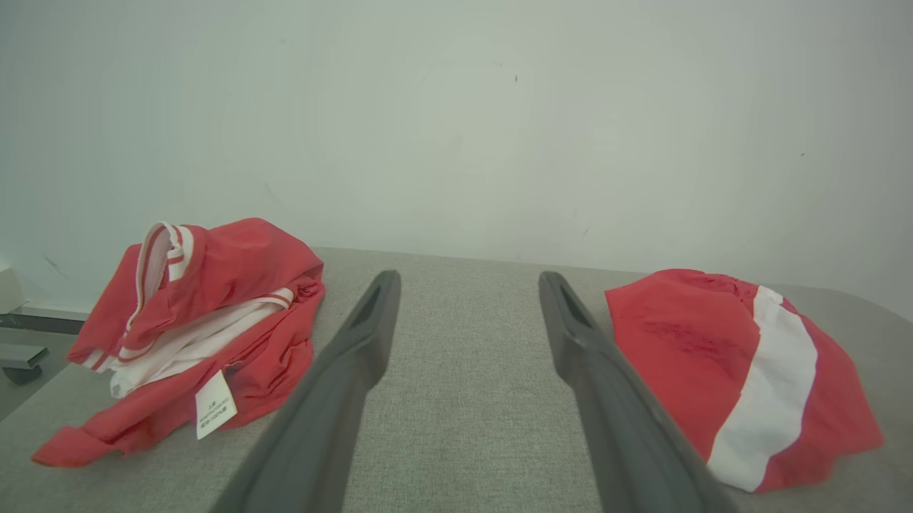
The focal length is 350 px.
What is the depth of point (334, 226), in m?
0.636
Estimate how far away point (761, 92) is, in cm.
57.1
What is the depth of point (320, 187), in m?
0.606
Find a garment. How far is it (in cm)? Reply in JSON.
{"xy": [750, 376], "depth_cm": 24.4}
